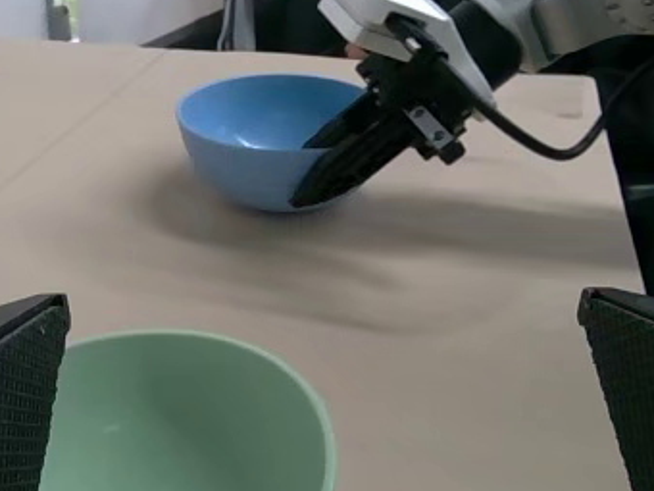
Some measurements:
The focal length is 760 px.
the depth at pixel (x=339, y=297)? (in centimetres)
39.7cm.

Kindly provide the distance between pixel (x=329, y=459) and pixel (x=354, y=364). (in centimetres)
12.8cm.

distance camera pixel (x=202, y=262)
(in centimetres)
42.2cm.

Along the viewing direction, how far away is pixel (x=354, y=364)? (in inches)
13.9in.

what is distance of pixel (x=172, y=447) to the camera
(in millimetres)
273mm.

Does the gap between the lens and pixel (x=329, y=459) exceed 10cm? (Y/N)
Y.

